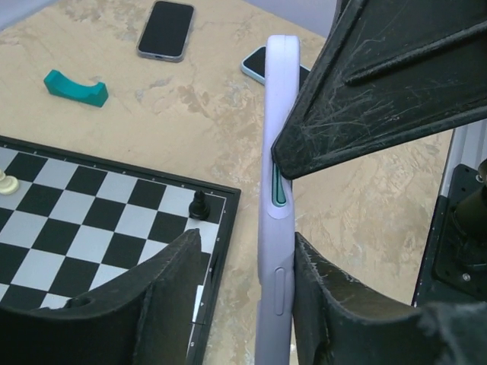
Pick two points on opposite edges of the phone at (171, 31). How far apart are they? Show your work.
True span ≈ 7.5 cm
Edges: (145, 25), (188, 36)
Span in pixels = sqrt((188 - 145)^2 + (36 - 25)^2) = 44 px
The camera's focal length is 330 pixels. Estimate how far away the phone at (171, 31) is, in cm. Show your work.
Depth = focal length * true span / span in pixels = 330 * 7.5 / 44 = 56.2 cm
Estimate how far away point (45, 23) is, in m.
0.527
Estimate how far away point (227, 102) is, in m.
0.499
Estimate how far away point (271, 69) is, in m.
0.117
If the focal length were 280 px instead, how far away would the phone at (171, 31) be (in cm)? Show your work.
Depth = focal length * true span / span in pixels = 280 * 7.5 / 44 = 47.7 cm
